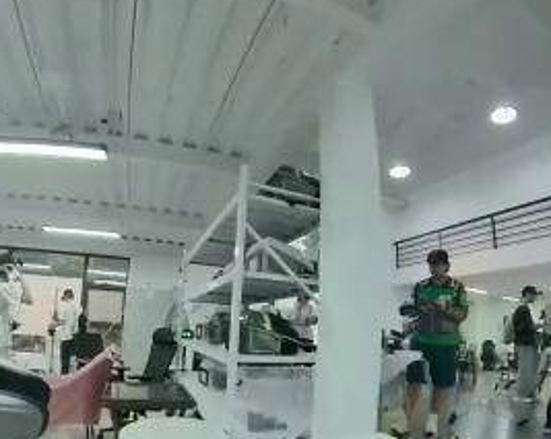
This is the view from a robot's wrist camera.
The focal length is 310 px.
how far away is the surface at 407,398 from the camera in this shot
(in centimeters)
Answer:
212.1 centimeters
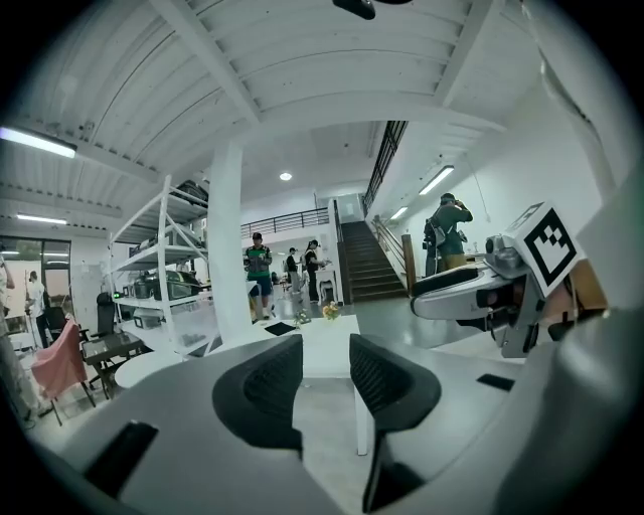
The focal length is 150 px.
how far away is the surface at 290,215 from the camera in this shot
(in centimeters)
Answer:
693.6 centimeters
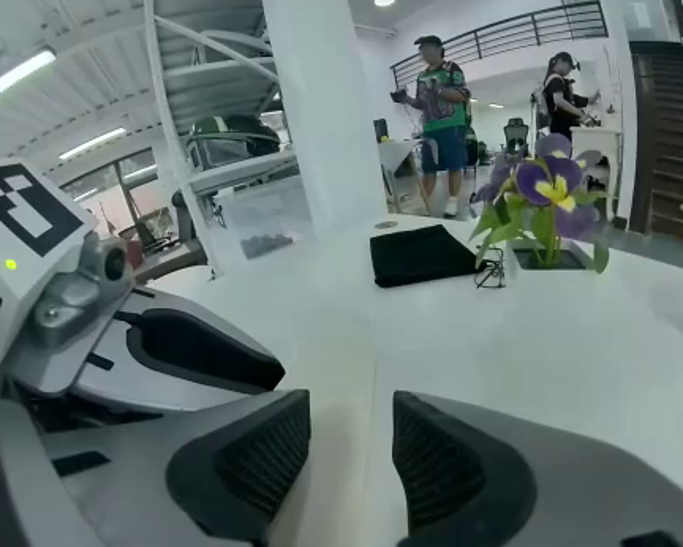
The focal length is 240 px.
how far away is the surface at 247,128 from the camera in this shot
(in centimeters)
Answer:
87.8 centimeters
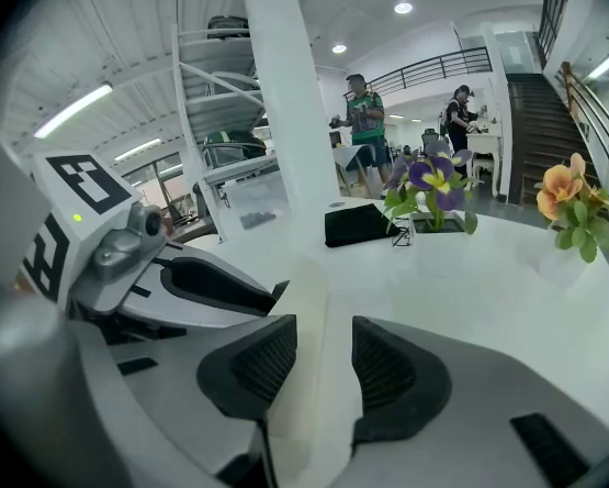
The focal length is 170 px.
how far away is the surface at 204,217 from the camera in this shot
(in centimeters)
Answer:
206.1 centimeters
